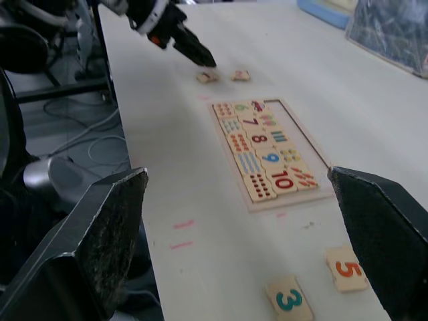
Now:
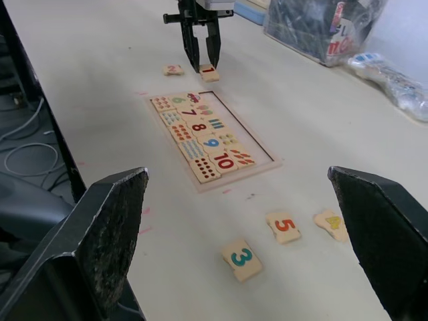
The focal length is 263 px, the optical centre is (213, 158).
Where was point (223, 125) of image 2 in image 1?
[286, 138]
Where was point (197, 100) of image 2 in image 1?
[261, 109]
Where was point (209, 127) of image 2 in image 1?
[270, 139]
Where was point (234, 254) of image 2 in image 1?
[280, 294]
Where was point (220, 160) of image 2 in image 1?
[278, 178]
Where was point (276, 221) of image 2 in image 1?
[337, 262]
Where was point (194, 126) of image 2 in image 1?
[254, 137]
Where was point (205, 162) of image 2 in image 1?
[261, 178]
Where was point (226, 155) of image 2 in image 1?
[285, 173]
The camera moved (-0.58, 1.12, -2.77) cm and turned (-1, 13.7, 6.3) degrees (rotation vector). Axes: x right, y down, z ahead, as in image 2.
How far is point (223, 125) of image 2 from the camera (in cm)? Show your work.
Same point in image 1: (286, 138)
Lens distortion: small
With the camera's turn undone = (286, 138) rotated by (1, -13.7, -6.3) degrees = (219, 130)
Shift in y = 130 - 125 = 5 px, too small to triangulate
Depth by eye ~ 39.4 cm
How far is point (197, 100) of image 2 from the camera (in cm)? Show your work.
Same point in image 1: (261, 109)
Lens distortion: small
With the camera's turn undone = (261, 109) rotated by (1, -13.7, -6.3) degrees = (192, 103)
Shift in x = 192 - 197 = -5 px, too small to triangulate
Depth by eye ~ 43.0 cm
